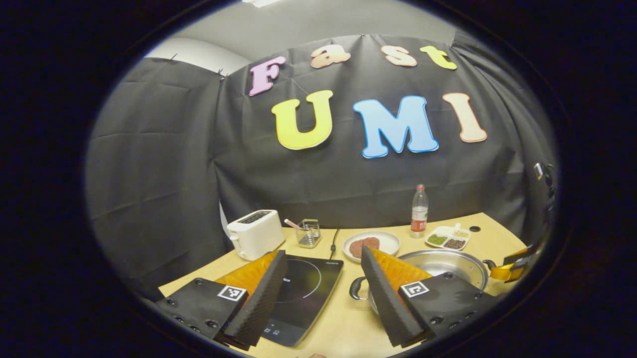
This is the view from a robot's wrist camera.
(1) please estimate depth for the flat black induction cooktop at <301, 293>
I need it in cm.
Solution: 29.4 centimeters
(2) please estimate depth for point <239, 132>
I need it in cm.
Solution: 89.0 centimeters
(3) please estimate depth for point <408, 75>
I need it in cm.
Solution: 54.9 centimeters
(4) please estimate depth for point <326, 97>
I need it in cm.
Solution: 70.2 centimeters
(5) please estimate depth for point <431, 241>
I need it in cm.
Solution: 43.0 centimeters
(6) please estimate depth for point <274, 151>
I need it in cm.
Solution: 82.4 centimeters
